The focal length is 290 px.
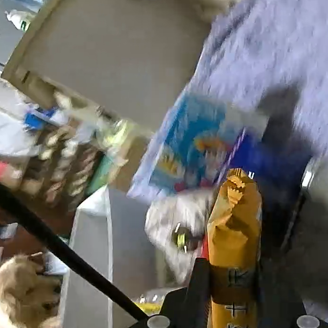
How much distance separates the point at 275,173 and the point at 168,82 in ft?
1.687

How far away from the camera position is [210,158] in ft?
0.811

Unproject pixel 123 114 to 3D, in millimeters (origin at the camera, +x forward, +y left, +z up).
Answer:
(660, 96, 111)

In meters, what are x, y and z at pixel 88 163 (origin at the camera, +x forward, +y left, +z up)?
(2.507, 0.659, 0.015)

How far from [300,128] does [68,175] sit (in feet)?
7.920

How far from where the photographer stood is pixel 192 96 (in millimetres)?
252

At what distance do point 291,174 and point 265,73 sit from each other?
0.196 meters

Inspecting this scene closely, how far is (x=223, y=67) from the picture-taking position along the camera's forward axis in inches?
17.80

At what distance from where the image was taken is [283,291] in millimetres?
86

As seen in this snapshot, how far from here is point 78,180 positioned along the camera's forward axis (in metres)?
2.500

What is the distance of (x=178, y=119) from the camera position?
248 mm

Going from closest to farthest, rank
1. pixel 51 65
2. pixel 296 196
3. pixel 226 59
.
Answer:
pixel 296 196 < pixel 226 59 < pixel 51 65

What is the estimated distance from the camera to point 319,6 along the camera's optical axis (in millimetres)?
306

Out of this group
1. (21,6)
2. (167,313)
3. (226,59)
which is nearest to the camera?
(167,313)

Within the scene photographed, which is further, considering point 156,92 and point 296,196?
point 156,92

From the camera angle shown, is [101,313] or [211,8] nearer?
[101,313]

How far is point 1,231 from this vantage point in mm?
2133

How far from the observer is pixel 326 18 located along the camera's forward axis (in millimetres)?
284

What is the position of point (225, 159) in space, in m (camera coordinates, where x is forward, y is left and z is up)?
(0.246, -0.052, 0.004)

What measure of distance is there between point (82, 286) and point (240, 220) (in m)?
0.336

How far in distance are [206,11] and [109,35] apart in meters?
0.244

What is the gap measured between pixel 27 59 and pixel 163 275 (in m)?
0.545

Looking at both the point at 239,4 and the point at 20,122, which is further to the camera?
the point at 20,122
